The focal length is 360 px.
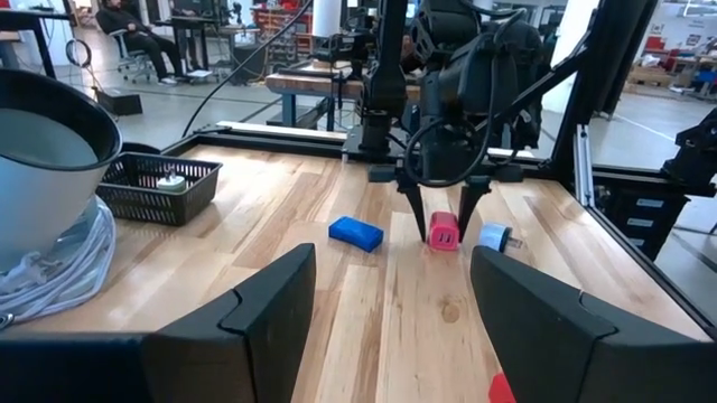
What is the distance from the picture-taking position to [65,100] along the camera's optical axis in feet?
1.045

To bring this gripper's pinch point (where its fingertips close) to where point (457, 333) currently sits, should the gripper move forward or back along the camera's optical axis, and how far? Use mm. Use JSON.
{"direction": "forward", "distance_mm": 219}

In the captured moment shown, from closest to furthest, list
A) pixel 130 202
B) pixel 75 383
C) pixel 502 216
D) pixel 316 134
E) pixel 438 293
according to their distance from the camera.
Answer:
pixel 75 383 → pixel 438 293 → pixel 130 202 → pixel 502 216 → pixel 316 134

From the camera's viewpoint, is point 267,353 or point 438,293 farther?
point 438,293

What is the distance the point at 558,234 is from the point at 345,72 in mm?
1332

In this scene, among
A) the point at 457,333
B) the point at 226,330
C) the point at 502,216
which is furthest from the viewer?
the point at 502,216

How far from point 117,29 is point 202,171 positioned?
4938 mm

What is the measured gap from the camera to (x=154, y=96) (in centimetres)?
427.9

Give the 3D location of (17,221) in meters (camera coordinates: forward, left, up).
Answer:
(0.278, 0.266, -0.013)

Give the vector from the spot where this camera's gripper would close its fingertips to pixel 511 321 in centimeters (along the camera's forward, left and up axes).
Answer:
(-2.7, -2.4, -0.8)

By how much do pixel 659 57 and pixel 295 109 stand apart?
516.9 centimetres

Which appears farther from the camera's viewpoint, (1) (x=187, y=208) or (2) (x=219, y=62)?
(2) (x=219, y=62)

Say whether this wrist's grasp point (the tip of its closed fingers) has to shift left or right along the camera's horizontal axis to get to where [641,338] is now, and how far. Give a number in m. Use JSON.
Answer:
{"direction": "right", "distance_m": 0.034}

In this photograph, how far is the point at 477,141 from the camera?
0.405 m

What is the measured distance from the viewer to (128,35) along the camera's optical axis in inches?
168.73

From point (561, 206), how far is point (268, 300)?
0.627 metres

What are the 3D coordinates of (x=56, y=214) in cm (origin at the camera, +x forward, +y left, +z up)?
(29.6, 25.1, -0.8)

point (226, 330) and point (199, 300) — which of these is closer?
point (226, 330)

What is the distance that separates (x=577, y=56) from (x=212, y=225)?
0.634m

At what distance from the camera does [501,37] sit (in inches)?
14.15

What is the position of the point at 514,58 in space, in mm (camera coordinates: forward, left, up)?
(367, -157, 149)

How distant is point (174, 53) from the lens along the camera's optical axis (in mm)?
4512

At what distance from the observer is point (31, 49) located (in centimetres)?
327.6

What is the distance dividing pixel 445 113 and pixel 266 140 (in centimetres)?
44.0

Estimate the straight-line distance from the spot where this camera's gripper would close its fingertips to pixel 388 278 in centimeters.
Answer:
29.3

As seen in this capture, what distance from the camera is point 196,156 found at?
0.681 metres

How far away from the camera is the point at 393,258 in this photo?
432 mm
